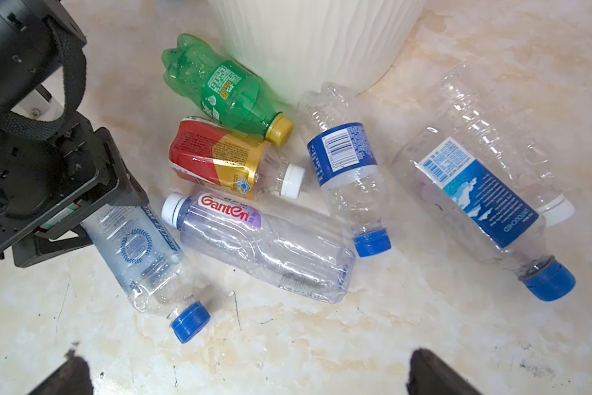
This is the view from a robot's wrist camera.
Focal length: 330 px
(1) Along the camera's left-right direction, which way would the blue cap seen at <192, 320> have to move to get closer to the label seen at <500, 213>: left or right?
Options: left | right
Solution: right
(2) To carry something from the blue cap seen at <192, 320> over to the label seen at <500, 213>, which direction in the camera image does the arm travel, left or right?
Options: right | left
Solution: right
